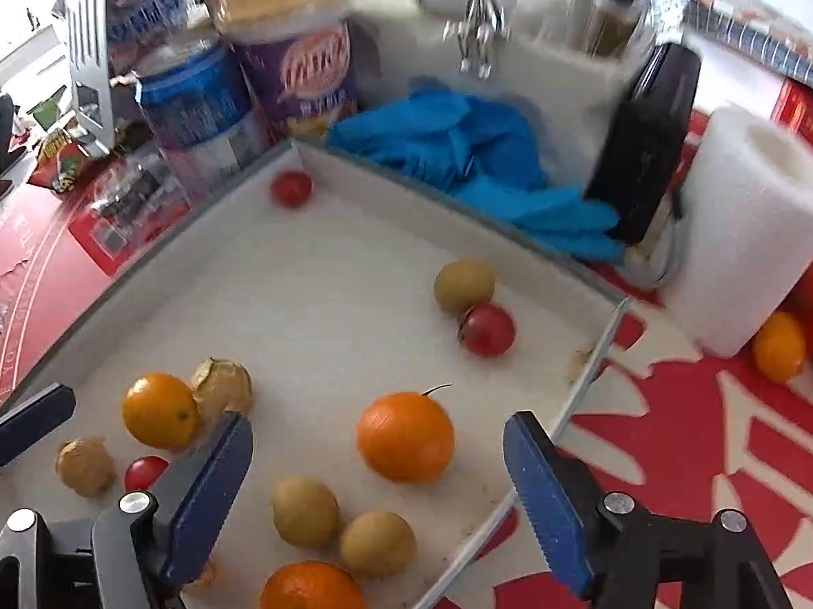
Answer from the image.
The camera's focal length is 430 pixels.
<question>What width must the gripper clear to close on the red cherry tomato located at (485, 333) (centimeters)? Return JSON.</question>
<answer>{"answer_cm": 2.3}</answer>
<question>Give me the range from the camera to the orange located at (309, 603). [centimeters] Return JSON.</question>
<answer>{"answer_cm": 11.0}</answer>
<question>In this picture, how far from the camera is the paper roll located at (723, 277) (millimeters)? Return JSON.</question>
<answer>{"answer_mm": 143}</answer>
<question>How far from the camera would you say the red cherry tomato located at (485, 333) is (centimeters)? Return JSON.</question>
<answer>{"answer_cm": 17.1}</answer>
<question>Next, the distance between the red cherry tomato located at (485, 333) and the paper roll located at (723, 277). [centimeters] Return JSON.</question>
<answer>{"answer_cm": 11.6}</answer>
